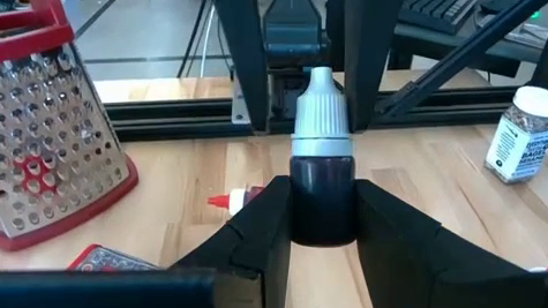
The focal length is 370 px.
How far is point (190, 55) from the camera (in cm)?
267.7
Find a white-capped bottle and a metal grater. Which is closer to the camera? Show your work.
White-capped bottle: at (322, 166), depth ≈ 9.7 cm
Metal grater: at (25, 114), depth ≈ 31.9 cm
Comparison: 9.7 < 31.9
Closer: white-capped bottle
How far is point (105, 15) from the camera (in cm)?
339.3
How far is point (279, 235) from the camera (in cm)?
7.6
